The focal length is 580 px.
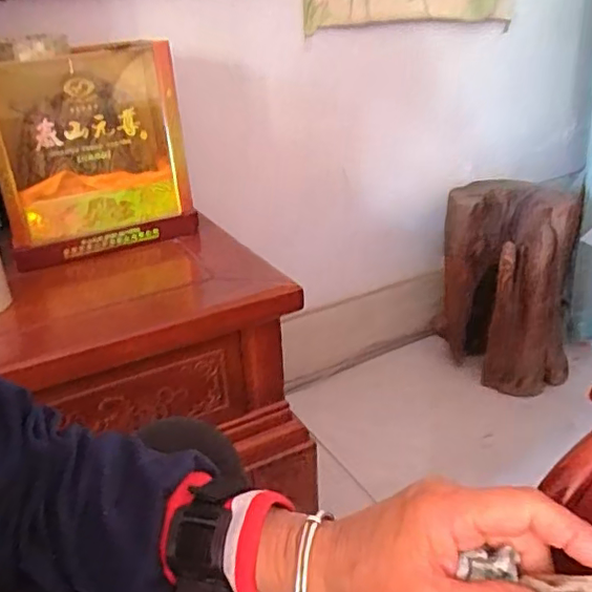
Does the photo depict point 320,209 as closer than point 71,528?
No

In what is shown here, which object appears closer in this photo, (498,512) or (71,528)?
(498,512)

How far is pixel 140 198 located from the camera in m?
0.768

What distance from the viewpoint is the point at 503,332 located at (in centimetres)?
121.8

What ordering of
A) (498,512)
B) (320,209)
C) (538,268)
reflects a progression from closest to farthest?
(498,512) < (538,268) < (320,209)

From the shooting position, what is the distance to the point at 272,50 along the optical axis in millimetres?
1107

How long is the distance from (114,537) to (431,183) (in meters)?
1.167

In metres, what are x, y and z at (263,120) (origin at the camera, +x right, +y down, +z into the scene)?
(-0.066, -0.361, 1.191)

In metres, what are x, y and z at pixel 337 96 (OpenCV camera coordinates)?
(0.082, -0.400, 1.169)

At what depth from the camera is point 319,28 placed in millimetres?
1078

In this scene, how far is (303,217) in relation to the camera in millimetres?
1285

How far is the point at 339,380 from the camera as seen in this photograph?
1.330 meters

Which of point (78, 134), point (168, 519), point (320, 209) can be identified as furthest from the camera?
point (320, 209)

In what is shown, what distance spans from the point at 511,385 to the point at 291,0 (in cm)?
86.5

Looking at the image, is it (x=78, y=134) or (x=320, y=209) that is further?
(x=320, y=209)

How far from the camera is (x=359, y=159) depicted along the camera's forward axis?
1256 mm

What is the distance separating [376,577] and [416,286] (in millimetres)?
1157

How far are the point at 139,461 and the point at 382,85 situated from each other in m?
1.039

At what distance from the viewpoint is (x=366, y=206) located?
4.275 feet

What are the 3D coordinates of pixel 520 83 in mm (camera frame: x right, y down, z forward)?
(507, -482, 1346)

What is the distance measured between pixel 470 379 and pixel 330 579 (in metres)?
1.062

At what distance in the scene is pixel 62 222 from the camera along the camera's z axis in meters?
0.734

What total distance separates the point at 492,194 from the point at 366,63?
0.358 meters
